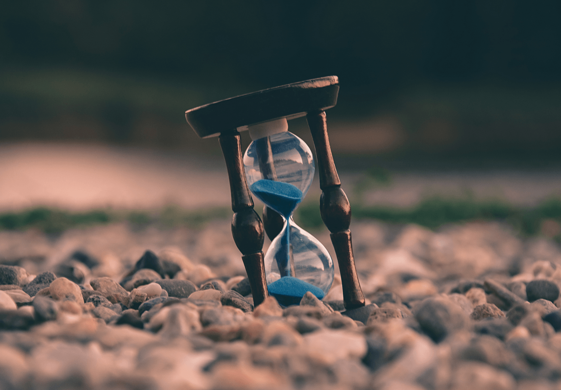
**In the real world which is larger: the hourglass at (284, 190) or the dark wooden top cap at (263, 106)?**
hourglass

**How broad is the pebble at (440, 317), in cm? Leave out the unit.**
2.7

